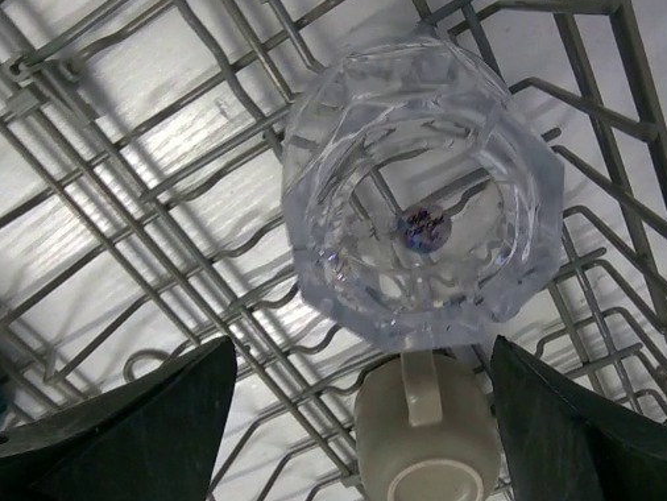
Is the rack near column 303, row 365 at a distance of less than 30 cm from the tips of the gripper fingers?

yes

